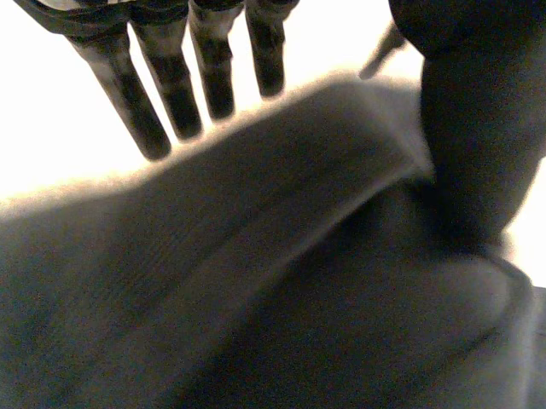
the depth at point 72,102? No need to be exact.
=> It's 560 mm away.
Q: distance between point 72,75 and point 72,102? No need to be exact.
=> 48 mm
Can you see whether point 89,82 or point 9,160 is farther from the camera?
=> It would be point 89,82.
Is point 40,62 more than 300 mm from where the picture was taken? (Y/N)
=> Y.
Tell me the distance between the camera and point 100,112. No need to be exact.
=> About 584 mm.
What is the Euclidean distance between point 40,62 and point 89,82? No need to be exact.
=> The distance is about 72 mm.
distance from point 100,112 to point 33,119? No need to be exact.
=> Looks like 100 mm.
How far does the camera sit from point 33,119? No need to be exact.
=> Close to 522 mm.
